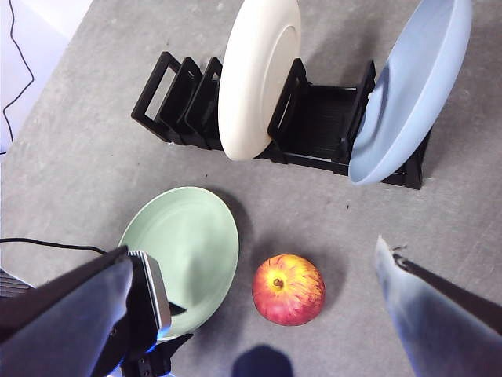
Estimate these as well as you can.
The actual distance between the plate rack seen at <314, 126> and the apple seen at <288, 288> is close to 225 mm.
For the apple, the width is 74 mm.
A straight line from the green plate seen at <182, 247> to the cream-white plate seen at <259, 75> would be 270 mm long.
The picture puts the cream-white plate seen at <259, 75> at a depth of 337 mm.
